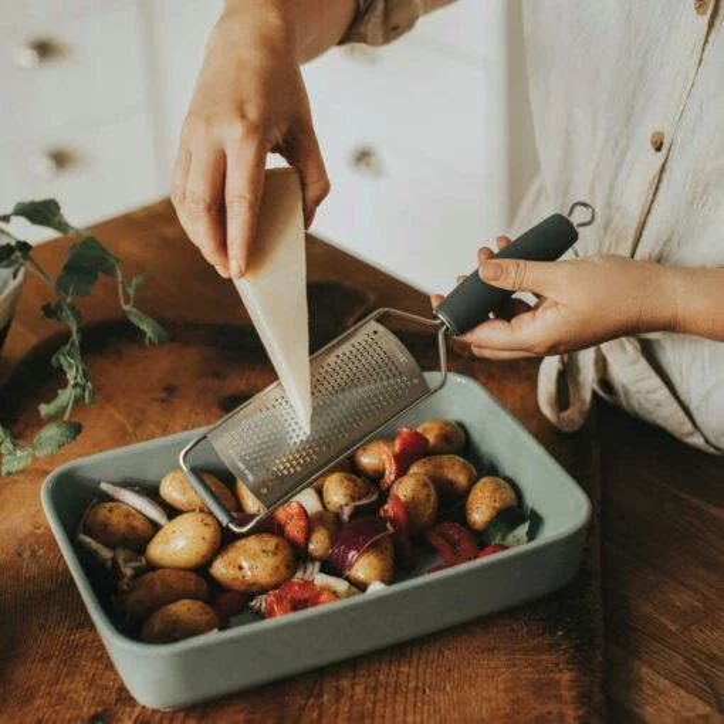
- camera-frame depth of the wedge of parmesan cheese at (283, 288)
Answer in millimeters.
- 1020 mm
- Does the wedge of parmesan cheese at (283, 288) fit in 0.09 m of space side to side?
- yes
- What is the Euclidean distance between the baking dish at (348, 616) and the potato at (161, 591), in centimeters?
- 12.2 cm
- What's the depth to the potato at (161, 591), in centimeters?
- 100.2 cm
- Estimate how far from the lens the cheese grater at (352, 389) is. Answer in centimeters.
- 106.6 cm
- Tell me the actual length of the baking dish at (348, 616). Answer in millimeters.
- 303 mm
